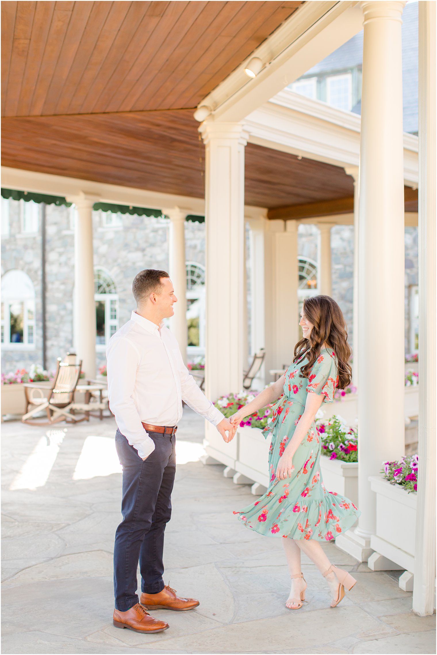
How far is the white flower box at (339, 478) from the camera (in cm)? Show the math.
Opposite edges: (321, 455), (357, 506)
Actual size ≈ 41.0 cm
Size in the image = √((357 - 321)² + (506 - 455)²) = 62 px
Focal length ≈ 560 px
Distance = focal length × actual size / size in the image = 560 × 41.0 / 62 = 370.3 cm
